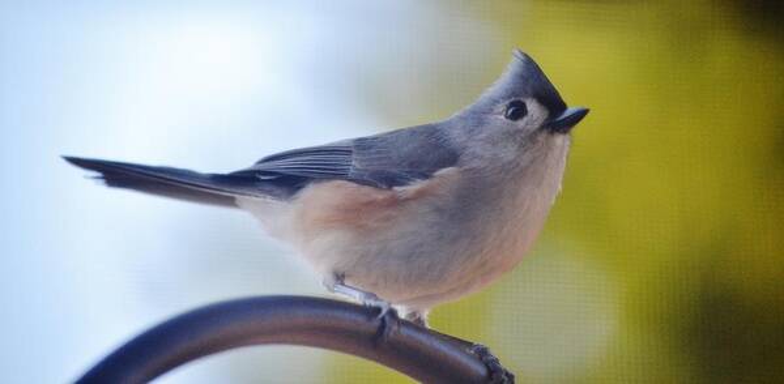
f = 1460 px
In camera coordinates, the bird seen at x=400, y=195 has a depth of 39.7 cm.
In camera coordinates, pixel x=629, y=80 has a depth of 51.8 cm.
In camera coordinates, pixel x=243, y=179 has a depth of 39.6 cm.
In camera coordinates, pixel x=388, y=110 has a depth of 50.3 cm.
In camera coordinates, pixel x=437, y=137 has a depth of 41.5 cm.
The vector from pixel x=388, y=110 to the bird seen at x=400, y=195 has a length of 11.0 cm.
